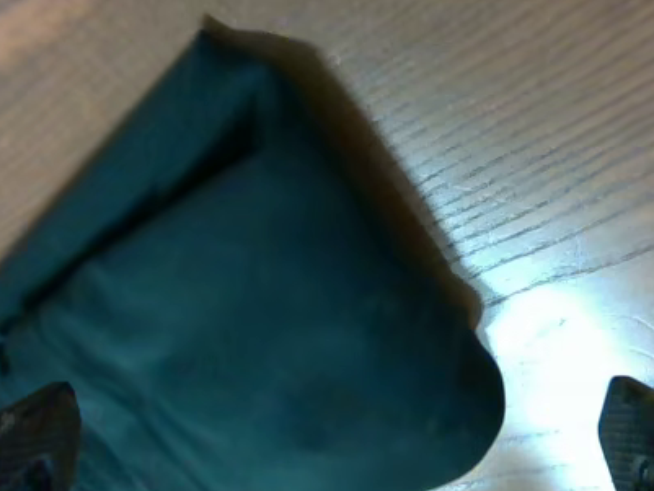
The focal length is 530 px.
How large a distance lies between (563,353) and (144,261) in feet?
0.547

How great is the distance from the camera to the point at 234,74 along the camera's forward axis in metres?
0.180

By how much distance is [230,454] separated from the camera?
0.713 feet

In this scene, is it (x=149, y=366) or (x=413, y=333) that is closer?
(x=413, y=333)

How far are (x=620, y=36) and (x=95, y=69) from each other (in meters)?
0.177

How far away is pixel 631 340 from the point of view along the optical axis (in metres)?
0.201

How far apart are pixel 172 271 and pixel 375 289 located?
2.99 inches

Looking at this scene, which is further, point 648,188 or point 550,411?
point 550,411

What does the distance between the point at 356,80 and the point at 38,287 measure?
0.167 metres

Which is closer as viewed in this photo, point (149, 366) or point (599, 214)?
point (599, 214)

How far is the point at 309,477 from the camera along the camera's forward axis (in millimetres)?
215

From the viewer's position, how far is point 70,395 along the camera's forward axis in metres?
0.096

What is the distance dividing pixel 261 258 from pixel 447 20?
100mm

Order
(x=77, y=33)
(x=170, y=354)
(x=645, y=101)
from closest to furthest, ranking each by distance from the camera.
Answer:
(x=645, y=101)
(x=77, y=33)
(x=170, y=354)

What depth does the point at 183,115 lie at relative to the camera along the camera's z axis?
0.627ft

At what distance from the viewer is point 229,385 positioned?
20.8cm

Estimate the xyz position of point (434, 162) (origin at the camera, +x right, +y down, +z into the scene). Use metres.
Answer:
(0.038, -0.029, 0.184)

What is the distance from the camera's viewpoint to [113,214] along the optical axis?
8.45 inches

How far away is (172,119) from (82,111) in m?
0.037

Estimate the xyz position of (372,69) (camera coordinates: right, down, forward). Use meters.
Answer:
(0.015, -0.059, 0.174)

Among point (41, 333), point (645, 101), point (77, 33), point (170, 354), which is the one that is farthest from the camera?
point (41, 333)

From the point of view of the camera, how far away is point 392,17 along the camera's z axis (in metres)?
0.166

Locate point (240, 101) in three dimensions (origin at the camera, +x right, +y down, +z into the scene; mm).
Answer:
(-30, -50, 183)
